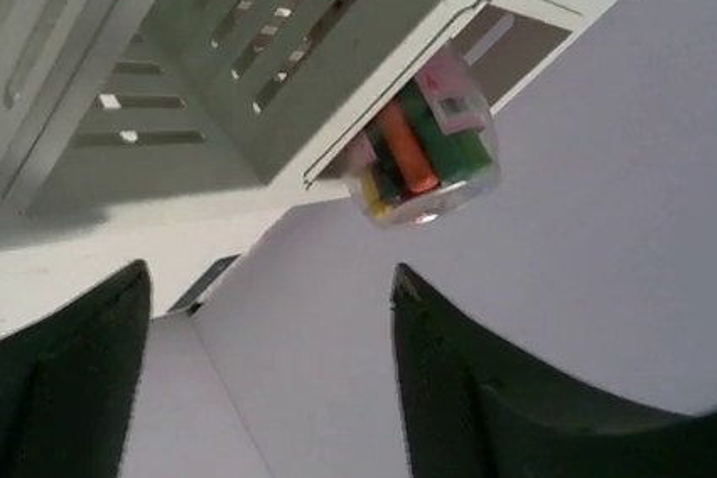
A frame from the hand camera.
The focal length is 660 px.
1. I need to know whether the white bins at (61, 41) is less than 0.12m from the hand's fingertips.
yes
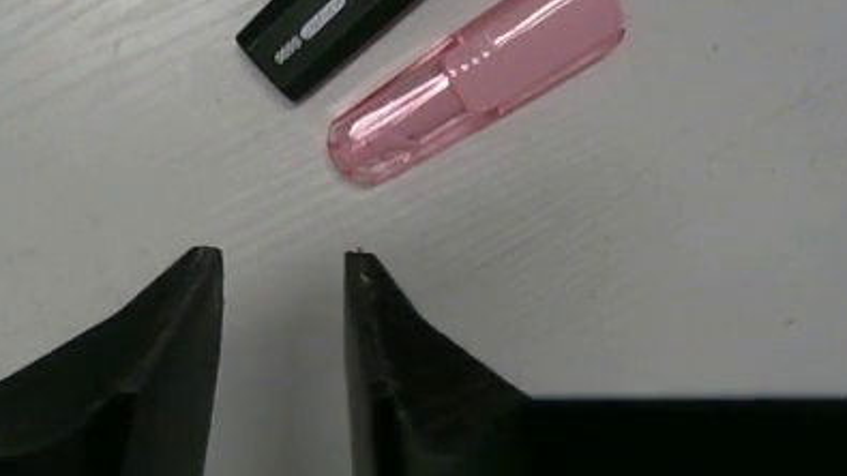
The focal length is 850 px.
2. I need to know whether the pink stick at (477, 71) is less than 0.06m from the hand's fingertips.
no
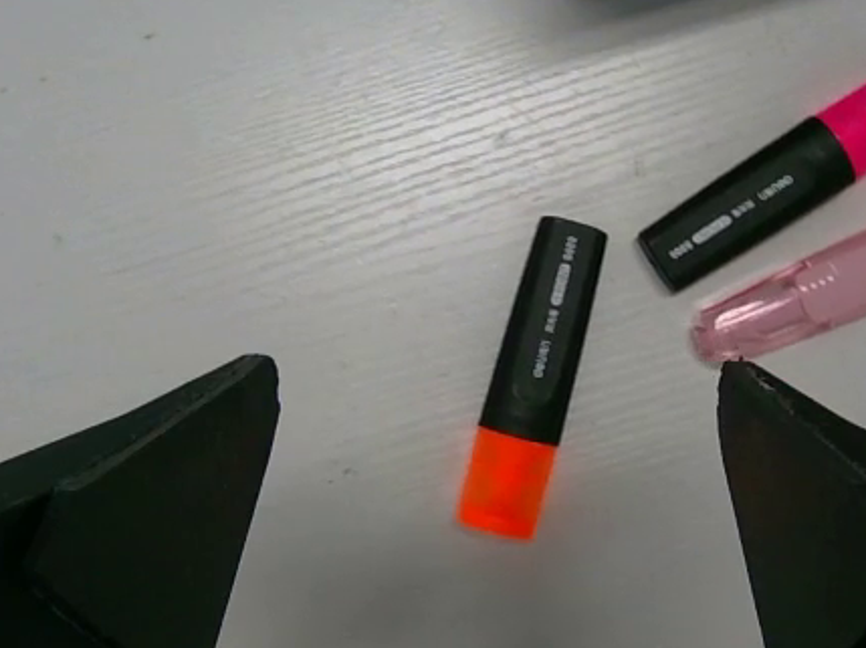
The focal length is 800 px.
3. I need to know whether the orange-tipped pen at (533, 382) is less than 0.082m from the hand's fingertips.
no
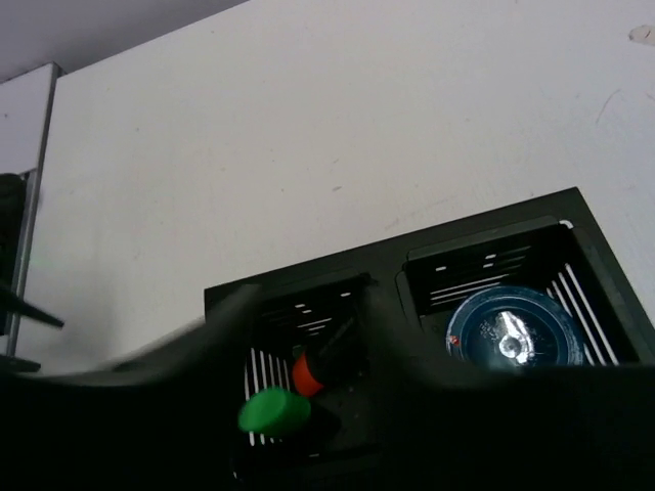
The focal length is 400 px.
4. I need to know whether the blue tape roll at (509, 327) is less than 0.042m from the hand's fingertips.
no
